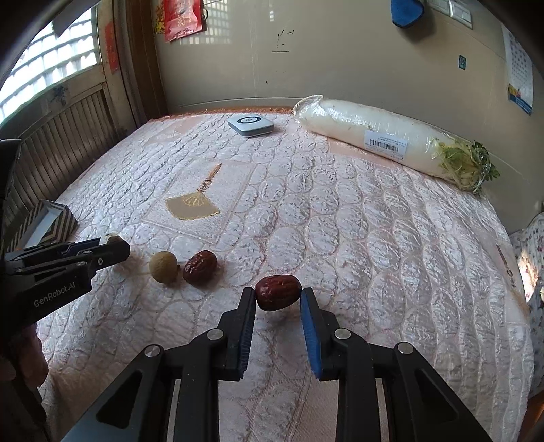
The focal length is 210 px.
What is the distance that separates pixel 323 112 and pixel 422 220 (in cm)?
20.0

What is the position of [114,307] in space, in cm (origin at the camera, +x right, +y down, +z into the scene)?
(-13.4, 5.6, 13.4)

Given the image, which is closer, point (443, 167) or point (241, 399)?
point (241, 399)

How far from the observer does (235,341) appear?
7.7 centimetres

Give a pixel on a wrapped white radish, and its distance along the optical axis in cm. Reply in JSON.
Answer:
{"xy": [391, 139], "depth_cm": 21.9}

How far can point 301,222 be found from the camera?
184 millimetres

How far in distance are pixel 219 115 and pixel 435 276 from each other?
19.38 inches

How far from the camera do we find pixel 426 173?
8.94 inches

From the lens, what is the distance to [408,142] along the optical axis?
208mm

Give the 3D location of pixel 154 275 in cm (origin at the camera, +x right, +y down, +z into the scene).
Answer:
(-9.0, 2.5, 14.0)

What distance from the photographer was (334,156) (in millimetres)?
259

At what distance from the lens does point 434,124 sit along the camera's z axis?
436 millimetres

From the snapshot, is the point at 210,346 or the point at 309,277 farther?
the point at 309,277

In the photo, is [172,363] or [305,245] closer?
[172,363]

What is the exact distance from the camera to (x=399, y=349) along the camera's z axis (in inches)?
2.49

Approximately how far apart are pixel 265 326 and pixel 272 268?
0.045 m

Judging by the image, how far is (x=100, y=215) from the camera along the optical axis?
21.3cm

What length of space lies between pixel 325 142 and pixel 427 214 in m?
0.179
